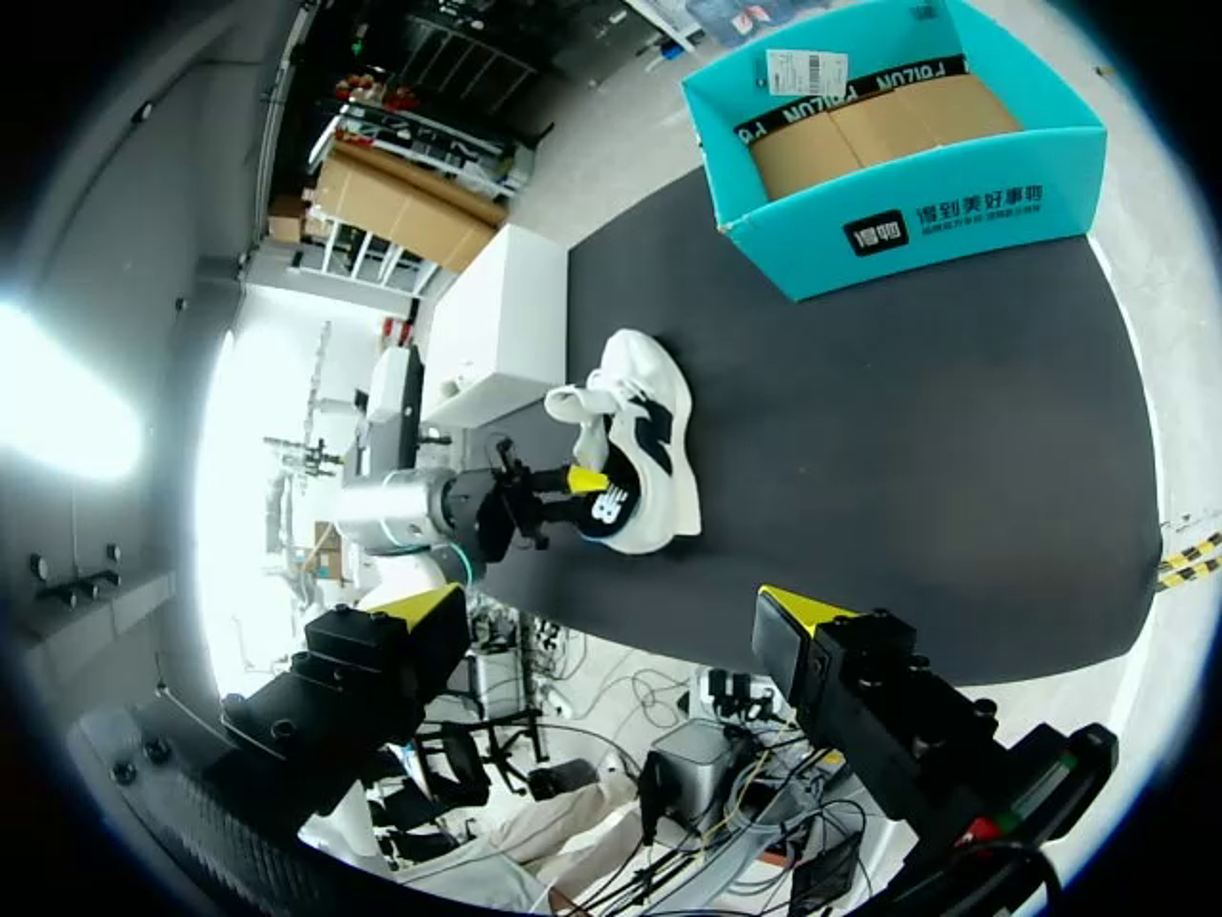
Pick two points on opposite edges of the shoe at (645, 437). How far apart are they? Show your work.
True size: about 13.6 cm
Edges: (575, 457), (685, 427)
Apparent size = sqrt((685 - 575)^2 + (457 - 427)^2) = 114 px
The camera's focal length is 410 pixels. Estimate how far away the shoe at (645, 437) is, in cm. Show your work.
Distance from the camera = focal length * true size / apparent size = 410 * 13.6 / 114 = 48.9 cm
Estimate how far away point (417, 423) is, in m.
1.66
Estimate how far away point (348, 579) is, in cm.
346.4
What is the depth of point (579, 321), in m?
0.68
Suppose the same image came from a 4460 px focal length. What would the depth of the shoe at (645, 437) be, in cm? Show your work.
Distance from the camera = focal length * true size / apparent size = 4460 * 13.6 / 114 = 532.1 cm
